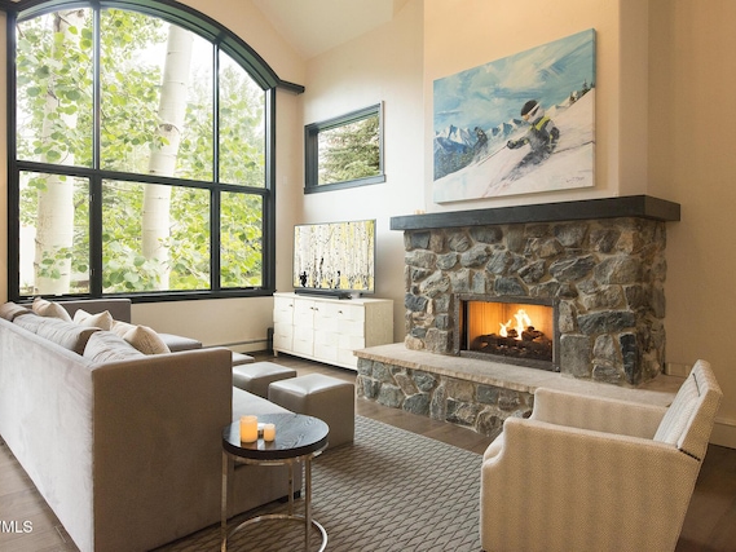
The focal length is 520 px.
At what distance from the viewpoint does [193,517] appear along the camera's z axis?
2.23m

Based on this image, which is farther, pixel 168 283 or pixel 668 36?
pixel 168 283

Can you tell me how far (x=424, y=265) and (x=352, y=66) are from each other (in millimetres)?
2969

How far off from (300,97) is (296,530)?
5863 millimetres

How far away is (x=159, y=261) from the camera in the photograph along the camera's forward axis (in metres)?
5.89

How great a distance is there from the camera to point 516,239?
4.01 m

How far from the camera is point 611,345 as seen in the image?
11.7 ft

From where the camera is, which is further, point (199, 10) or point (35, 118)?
point (199, 10)

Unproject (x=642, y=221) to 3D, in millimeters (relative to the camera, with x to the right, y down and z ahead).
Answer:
(1832, -363, 3558)

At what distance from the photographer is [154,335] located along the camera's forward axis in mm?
2653

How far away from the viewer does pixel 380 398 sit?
4.46m

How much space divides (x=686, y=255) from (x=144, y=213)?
5185 millimetres

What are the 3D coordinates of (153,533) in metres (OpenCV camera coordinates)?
(-0.87, 1.05, 2.11)

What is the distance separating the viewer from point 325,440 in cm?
215

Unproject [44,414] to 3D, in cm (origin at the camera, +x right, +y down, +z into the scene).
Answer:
(-150, 64, 239)

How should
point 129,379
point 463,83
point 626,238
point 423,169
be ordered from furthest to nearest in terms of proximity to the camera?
point 423,169 → point 463,83 → point 626,238 → point 129,379

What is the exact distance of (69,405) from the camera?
2.10 metres

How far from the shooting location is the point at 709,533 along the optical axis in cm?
238

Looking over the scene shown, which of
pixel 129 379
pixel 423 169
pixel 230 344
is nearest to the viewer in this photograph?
pixel 129 379

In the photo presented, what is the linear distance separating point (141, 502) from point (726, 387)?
3.64 meters

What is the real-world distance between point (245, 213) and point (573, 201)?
4212mm

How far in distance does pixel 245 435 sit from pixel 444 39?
3801mm

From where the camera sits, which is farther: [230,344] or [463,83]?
[230,344]
